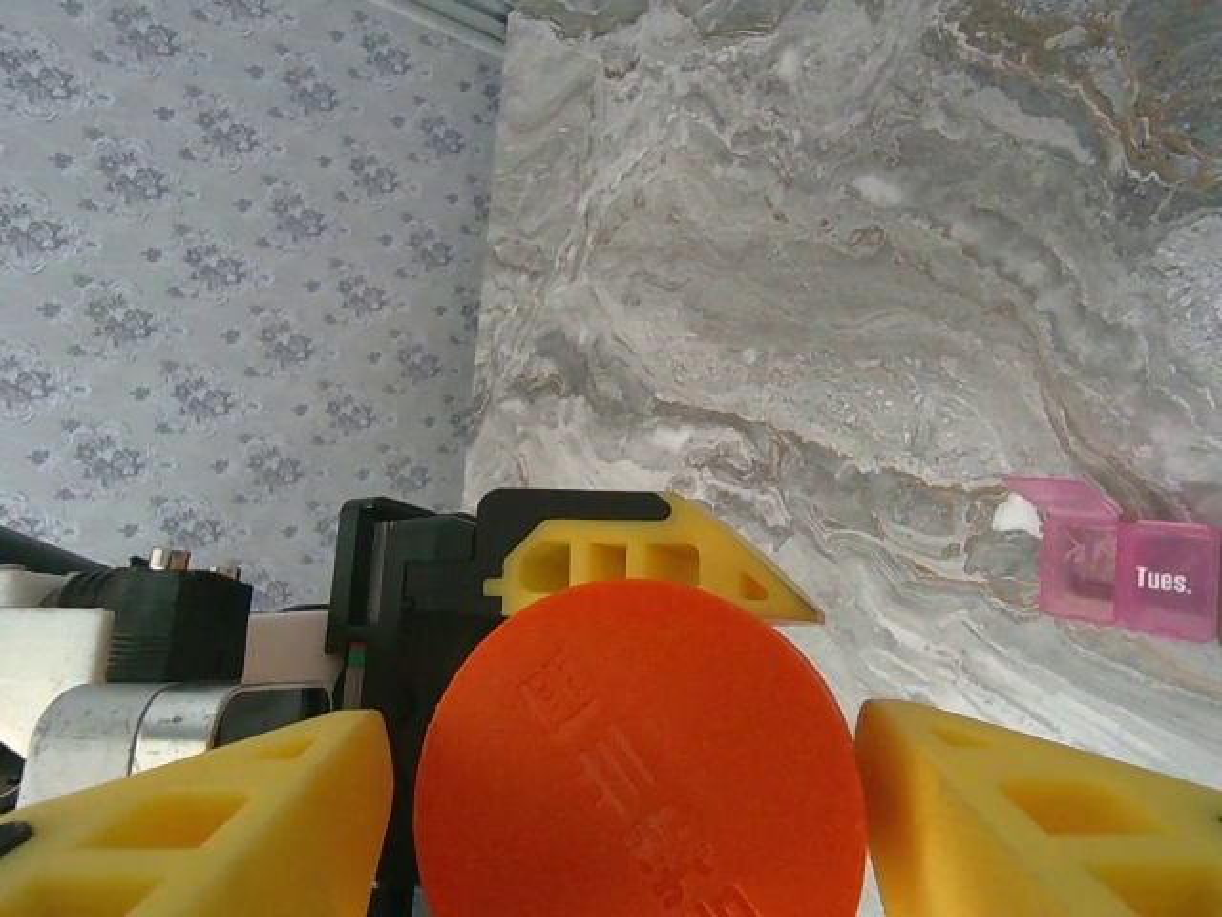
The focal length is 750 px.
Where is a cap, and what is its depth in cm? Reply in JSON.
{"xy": [638, 755], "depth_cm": 8.0}
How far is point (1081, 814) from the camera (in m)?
0.071
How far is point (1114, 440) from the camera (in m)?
0.292
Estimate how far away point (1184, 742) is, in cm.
26.9
